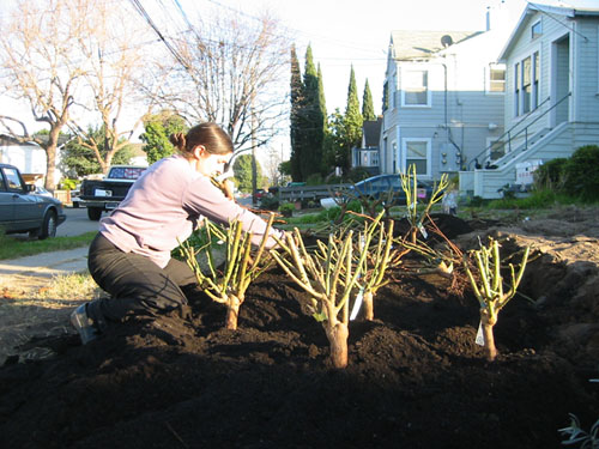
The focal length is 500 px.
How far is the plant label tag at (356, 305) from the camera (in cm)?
209.4
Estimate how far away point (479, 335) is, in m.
1.994
